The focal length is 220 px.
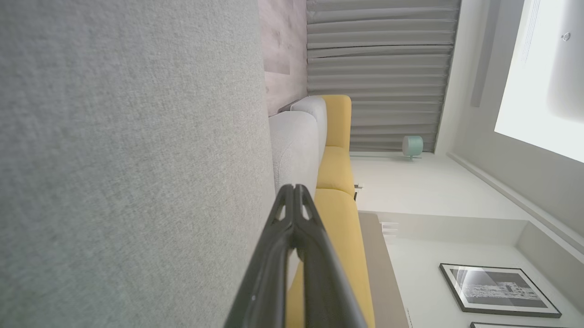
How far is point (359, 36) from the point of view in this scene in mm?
3094

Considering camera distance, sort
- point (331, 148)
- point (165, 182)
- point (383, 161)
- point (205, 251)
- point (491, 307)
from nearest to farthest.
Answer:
point (165, 182) < point (205, 251) < point (491, 307) < point (331, 148) < point (383, 161)

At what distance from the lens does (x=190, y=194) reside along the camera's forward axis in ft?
0.531

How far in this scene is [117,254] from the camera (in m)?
0.111

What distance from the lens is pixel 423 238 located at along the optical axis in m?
1.989

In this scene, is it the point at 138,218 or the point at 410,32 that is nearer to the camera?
the point at 138,218

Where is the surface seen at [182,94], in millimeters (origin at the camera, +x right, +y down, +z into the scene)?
(-75, -54, 152)

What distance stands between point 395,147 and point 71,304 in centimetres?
394.5

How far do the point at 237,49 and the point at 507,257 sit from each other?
2.509 meters

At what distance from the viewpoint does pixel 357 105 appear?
11.309ft

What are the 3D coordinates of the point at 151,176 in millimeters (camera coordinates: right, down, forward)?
(-82, 1, 129)

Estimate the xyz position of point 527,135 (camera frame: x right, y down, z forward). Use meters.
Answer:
(2.300, -0.371, 2.055)

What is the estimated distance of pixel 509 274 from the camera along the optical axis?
5.057ft

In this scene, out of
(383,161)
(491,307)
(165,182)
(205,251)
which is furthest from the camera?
(383,161)

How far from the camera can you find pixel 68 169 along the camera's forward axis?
0.291 ft

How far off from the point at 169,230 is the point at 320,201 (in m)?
1.466

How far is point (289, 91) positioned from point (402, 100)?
204.5 centimetres

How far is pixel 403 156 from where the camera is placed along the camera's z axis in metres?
3.399

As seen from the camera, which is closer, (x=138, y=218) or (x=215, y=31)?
(x=138, y=218)

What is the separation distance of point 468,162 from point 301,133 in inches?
119.06

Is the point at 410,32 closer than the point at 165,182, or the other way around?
the point at 165,182

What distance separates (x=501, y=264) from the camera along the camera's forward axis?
1675mm

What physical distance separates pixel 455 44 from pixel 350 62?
54.42 inches
